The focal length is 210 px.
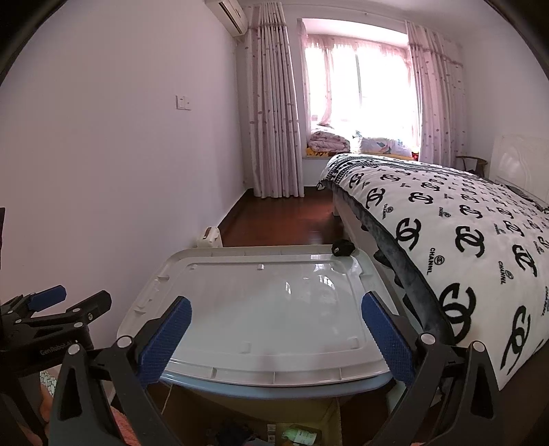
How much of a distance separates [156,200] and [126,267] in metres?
0.349

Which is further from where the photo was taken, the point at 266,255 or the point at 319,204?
the point at 319,204

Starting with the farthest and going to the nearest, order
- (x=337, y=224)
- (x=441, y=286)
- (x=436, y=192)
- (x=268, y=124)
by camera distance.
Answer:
1. (x=268, y=124)
2. (x=337, y=224)
3. (x=436, y=192)
4. (x=441, y=286)

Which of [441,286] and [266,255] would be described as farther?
[266,255]

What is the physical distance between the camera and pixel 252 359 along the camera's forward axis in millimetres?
367

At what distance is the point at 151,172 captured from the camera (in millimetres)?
793

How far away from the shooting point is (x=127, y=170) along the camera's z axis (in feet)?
2.071

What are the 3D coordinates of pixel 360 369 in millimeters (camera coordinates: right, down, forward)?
(159, 248, 322)

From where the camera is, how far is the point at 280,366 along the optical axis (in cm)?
34.9

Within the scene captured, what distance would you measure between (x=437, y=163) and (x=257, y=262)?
2.678m

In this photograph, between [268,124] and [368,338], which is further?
[268,124]

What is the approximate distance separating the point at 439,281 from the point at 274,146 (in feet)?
7.072

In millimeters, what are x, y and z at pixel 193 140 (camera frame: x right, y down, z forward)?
(-522, -613, 1152)

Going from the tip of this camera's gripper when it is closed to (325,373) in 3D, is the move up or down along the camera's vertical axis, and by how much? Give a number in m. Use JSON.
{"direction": "down", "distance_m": 0.214}

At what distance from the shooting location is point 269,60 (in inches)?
65.54

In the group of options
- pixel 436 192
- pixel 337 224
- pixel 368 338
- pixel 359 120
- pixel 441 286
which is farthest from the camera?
pixel 359 120

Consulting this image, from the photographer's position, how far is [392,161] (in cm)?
129.4

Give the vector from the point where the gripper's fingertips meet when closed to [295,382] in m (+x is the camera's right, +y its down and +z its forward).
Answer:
(0.033, 0.224, 0.188)

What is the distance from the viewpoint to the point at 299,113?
6.856 feet

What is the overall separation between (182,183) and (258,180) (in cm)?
139.7

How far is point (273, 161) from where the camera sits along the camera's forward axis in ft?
7.287

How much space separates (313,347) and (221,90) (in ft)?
6.424

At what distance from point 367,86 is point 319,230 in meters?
2.386

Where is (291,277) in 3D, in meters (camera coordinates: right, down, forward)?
(0.040, 0.111, 0.595)

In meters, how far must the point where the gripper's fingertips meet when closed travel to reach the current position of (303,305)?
0.392

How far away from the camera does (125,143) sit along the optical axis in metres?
0.588

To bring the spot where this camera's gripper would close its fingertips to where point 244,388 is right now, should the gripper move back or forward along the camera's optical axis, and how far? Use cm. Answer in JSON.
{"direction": "forward", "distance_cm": 18.5}
